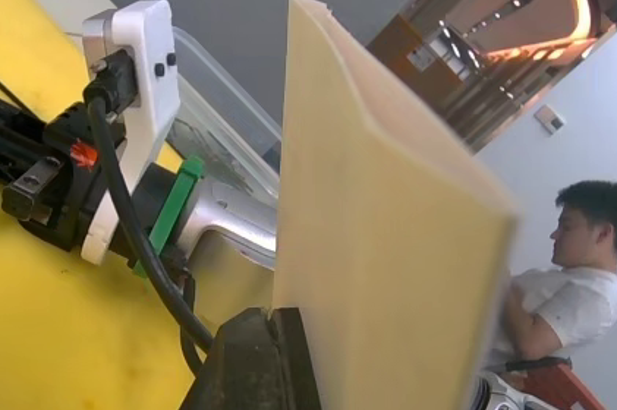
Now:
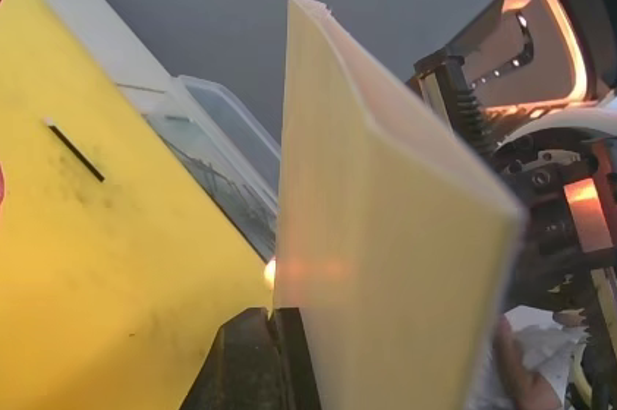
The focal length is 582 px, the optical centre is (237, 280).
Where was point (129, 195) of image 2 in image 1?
hidden
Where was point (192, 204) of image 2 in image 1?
hidden
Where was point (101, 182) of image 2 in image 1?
hidden
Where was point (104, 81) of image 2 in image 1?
[52, 28]
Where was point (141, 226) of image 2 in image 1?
hidden
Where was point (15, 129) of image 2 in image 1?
out of view
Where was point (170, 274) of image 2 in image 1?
hidden
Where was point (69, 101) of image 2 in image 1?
[8, 47]
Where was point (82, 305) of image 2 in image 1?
[8, 242]
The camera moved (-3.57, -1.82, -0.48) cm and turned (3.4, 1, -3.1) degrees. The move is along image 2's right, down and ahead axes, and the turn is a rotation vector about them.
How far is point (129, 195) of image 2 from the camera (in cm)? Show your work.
Match in image 1: hidden, so can't triangulate
Depth by eye ≈ 36.0 cm
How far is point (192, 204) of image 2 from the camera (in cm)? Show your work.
Match in image 1: hidden, so can't triangulate
Depth by eye ≈ 42.6 cm
